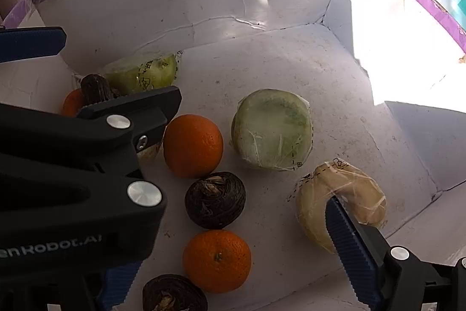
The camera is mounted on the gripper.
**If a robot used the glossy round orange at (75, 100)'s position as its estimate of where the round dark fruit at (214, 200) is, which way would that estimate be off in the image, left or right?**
left

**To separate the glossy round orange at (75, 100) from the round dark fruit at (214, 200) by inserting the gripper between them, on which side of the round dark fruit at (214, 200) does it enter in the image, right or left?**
left

